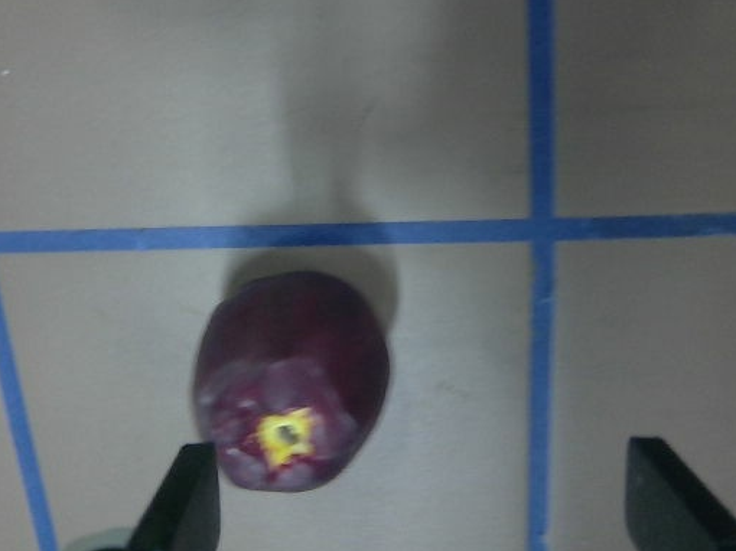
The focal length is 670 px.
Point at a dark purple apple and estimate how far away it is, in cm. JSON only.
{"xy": [290, 385], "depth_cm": 22.5}
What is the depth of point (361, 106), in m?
0.262
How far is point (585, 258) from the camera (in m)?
0.277
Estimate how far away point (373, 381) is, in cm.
24.4
